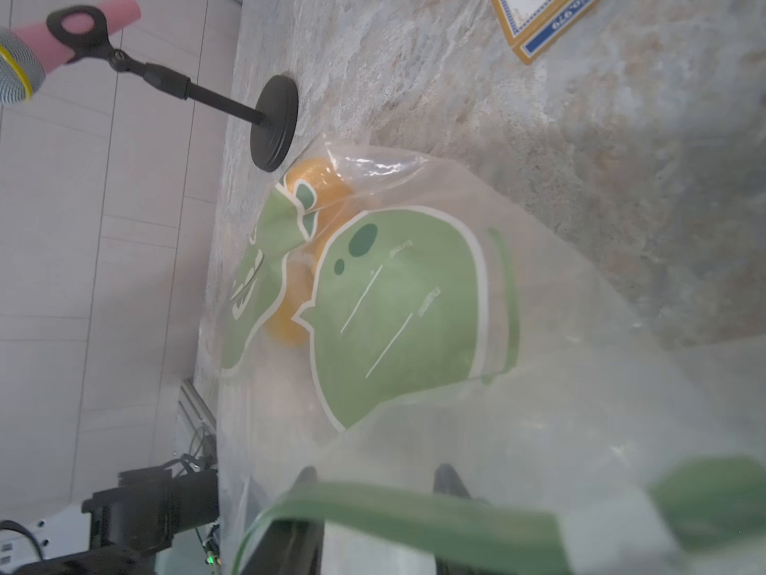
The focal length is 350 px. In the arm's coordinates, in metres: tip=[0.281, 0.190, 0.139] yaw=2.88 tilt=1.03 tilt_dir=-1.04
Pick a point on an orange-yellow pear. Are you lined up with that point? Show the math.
Orange-yellow pear: pixel (321, 178)
Going straight down, the gripper lands at: (378, 479)
Gap right in the picture ≈ -0.201 m
Gap up in the picture ≈ 0.182 m
Picture right, in the arm's axes = (cos(yaw), sin(yaw)) = (cos(2.88), sin(2.88)) = (-0.966, 0.259)
Picture up, in the arm's axes = (-sin(yaw), cos(yaw)) = (-0.259, -0.966)
Move = gap right * picture right + gap up * picture up = -0.201 * (-0.966, 0.259) + 0.182 * (-0.259, -0.966) = (0.147, -0.228) m
Target = tip + move = (0.281, 0.190) + (0.147, -0.228) = (0.428, -0.038) m
Distance to move = sqrt(0.147^2 + (-0.228)^2) = 0.271 m
Lined up (within 0.02 m)? 0.271 >= 0.02, so no
